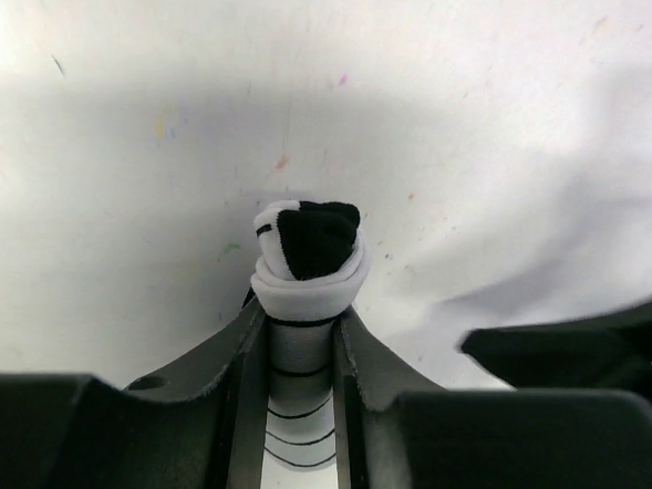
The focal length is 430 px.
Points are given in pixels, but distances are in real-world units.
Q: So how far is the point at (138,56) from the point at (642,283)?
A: 0.456 metres
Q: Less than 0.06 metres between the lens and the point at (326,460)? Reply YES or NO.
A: NO
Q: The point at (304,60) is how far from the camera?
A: 0.164 metres
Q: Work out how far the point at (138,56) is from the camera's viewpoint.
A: 0.135 metres
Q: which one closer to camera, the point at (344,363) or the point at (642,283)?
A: The point at (344,363)
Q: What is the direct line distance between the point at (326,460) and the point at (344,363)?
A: 0.083 metres
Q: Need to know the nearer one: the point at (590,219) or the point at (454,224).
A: The point at (454,224)
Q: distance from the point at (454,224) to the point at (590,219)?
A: 0.146 metres
